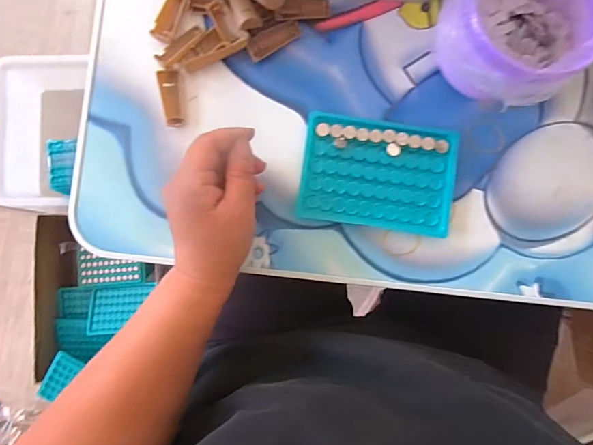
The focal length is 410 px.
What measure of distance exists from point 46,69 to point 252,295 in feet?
2.310

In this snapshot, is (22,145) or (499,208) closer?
(499,208)

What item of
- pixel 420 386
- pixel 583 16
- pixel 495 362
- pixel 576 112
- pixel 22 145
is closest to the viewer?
pixel 420 386

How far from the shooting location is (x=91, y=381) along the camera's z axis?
29.3 cm

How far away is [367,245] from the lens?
370 mm

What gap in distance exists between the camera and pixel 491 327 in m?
0.475

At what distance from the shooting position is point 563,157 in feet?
1.248

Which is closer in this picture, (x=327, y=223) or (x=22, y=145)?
(x=327, y=223)

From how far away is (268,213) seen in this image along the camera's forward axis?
14.18 inches

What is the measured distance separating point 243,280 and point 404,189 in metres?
0.276

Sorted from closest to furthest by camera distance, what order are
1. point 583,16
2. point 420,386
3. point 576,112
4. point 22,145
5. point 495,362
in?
point 420,386
point 583,16
point 576,112
point 495,362
point 22,145

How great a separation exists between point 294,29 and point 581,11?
0.732 ft

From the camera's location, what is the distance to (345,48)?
37.5 cm

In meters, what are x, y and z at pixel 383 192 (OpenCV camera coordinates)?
(0.076, -0.026, 0.367)

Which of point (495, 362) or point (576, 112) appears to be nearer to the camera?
point (576, 112)

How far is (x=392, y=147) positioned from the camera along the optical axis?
14.38 inches

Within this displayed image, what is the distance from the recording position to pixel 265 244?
0.363m

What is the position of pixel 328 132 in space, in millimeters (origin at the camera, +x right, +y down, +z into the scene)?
(28, -79, 364)

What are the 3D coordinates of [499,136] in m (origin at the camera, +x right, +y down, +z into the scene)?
(0.181, -0.077, 0.379)

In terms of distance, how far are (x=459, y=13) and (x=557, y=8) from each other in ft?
0.328

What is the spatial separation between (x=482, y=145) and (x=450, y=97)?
0.052 meters

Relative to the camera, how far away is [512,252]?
0.374m
